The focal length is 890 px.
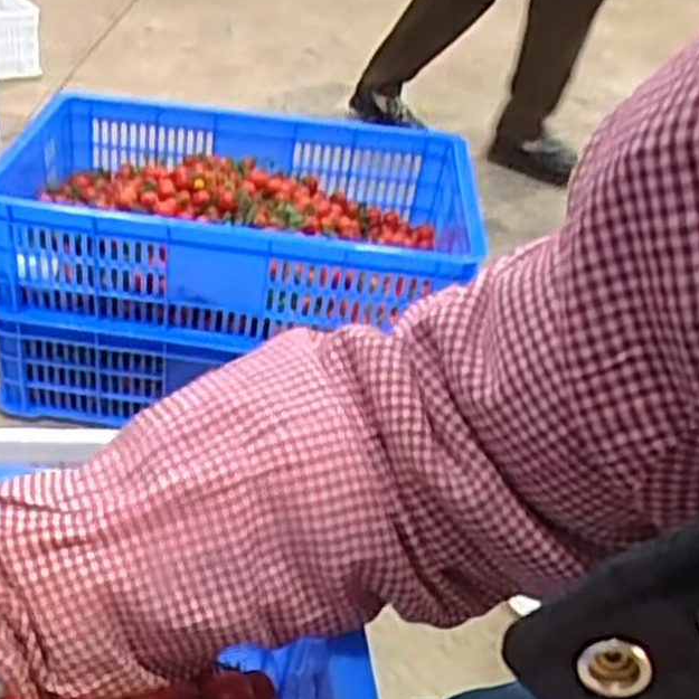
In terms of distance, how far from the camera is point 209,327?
1.14 metres

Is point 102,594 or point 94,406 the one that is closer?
point 102,594

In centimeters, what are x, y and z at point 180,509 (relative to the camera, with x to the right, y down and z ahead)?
(-6.4, 6.0, 32.5)

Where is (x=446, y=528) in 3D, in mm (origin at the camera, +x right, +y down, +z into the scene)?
(36, 70, 354)

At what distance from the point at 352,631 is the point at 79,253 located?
844 mm

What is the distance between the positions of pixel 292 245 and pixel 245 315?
116 millimetres

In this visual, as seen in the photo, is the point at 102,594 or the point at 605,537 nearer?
the point at 102,594

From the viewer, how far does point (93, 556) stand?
31.4 centimetres

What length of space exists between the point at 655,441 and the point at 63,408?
105.0 centimetres

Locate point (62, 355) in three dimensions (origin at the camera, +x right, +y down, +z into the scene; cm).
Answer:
(-39.0, 0.7, 116.5)

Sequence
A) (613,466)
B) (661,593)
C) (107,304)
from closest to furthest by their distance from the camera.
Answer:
(661,593) < (613,466) < (107,304)

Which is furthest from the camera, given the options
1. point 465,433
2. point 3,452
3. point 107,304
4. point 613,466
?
point 107,304

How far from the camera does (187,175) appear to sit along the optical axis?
1.28 m

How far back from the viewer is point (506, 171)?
226.4cm

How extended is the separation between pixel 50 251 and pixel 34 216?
6.1cm

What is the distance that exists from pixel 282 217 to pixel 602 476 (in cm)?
100.9

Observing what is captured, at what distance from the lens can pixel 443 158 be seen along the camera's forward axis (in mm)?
1417

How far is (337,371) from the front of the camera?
36.8 cm

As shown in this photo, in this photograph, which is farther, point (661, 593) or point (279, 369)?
point (279, 369)

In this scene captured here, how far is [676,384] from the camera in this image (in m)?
0.28

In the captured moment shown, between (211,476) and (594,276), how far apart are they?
0.483 feet

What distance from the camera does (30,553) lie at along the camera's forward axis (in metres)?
0.31

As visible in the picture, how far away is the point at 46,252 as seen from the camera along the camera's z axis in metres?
1.10
